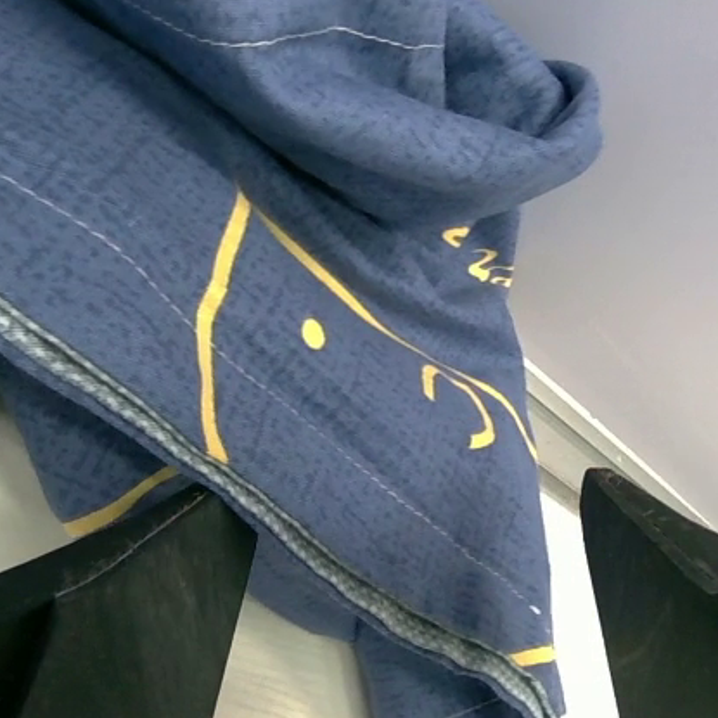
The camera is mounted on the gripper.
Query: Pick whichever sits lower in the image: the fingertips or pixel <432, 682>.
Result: Pixel <432, 682>
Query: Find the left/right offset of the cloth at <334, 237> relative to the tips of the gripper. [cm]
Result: Left 2.3 cm
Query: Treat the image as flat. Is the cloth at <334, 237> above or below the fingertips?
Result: Above
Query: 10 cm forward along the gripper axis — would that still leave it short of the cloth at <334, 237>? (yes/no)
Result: No
